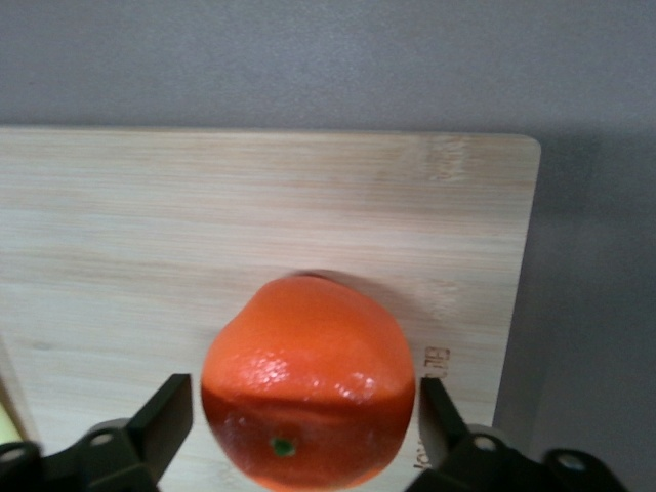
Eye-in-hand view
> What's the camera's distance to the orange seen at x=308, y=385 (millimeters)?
117mm
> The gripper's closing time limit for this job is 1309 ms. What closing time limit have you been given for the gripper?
1309 ms
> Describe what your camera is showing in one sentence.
A shiny orange citrus fruit sits on a light wooden board on a grey surface, between the two black fingers of the gripper.
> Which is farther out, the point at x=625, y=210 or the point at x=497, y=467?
the point at x=625, y=210
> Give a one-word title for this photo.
Fruit
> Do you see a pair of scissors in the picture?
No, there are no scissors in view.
